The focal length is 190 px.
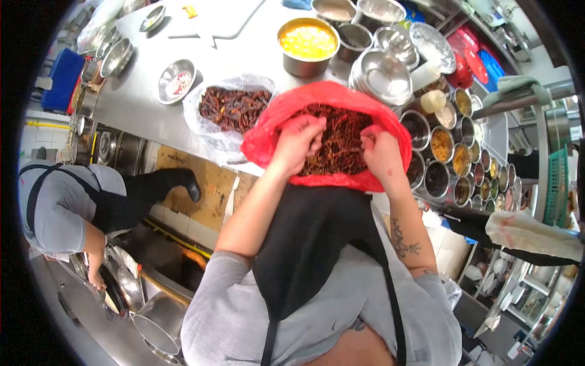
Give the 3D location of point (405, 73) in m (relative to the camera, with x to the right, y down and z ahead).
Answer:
(0.284, -0.306, 0.414)

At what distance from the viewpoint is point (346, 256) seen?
0.25m

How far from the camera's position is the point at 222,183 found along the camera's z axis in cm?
127.2

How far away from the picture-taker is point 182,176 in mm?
1222

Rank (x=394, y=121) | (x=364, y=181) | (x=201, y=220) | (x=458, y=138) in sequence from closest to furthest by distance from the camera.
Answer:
1. (x=394, y=121)
2. (x=364, y=181)
3. (x=458, y=138)
4. (x=201, y=220)

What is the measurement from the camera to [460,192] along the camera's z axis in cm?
48.5

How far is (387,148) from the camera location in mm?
331

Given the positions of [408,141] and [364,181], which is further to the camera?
[364,181]

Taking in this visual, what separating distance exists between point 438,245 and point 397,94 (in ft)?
5.92

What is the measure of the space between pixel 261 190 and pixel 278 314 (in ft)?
0.73

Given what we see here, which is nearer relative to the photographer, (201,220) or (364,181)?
(364,181)

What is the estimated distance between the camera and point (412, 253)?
12.52 inches

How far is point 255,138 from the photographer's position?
12.57 inches

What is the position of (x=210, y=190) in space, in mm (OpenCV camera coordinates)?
(-731, 75, 1295)

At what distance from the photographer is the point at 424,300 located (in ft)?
0.62

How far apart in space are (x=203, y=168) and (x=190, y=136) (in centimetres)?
84.2

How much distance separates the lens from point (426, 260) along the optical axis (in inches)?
12.10

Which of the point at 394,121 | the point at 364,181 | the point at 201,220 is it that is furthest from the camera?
the point at 201,220

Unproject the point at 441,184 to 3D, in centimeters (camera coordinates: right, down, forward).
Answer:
(43.3, 1.1, 48.6)

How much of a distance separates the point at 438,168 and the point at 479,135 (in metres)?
0.65

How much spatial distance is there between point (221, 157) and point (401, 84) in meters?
0.54

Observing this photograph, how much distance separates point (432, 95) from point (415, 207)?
0.30 metres

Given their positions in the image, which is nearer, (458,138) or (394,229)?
(394,229)
